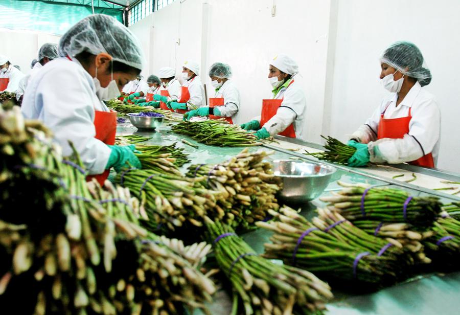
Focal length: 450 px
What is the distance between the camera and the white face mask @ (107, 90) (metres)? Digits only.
1.5
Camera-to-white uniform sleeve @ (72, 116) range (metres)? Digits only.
1.3
